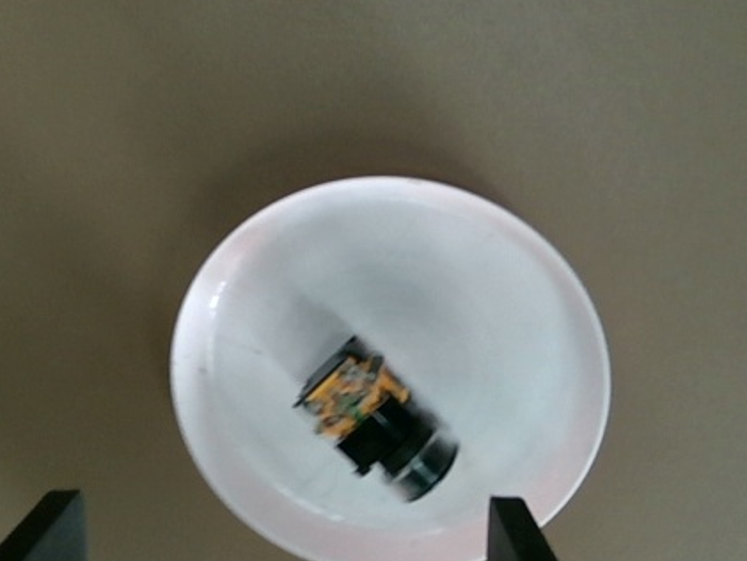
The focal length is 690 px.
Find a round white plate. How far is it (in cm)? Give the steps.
Location: (417, 267)
Endpoints: (171, 377), (607, 377)
Size in pixels = 607 − 171 = 436 px
Real size ≈ 18.4 cm
Distance from the camera = focal length × real size ÷ size in pixels = 690 × 18.4 ÷ 436 = 29.1 cm
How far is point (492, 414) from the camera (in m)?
0.30
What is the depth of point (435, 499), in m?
0.31
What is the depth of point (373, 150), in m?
0.28
